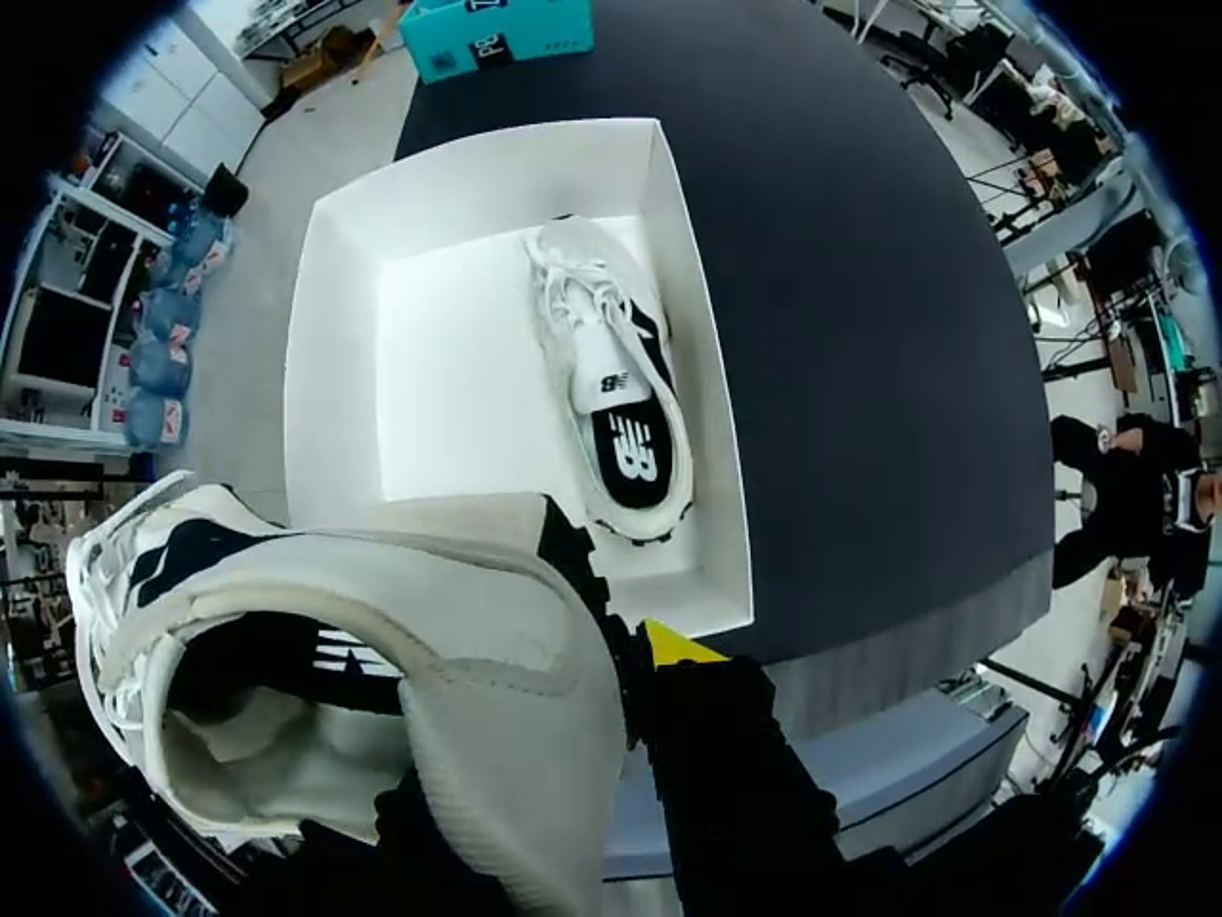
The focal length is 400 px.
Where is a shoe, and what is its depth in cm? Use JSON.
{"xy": [604, 335], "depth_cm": 28.4}
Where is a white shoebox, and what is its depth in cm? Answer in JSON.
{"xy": [417, 392], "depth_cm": 36.4}
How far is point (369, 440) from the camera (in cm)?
34.6
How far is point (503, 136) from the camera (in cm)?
23.2
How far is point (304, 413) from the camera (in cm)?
24.6
